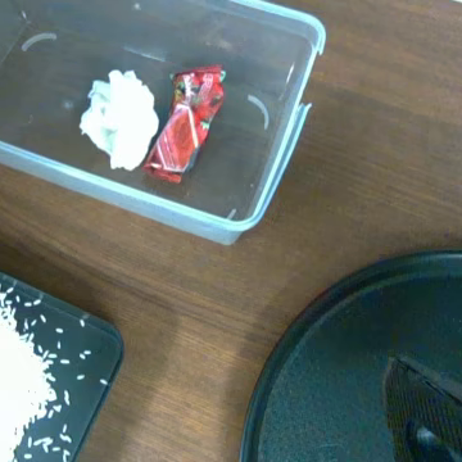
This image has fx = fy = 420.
1. How wide must the gripper open to fit around the tissue?
a. 0.031 m
b. 0.146 m
c. 0.068 m
d. 0.015 m
c
2. What's the depth of the tissue in this frame?
a. 1.804 m
b. 0.373 m
c. 0.820 m
b
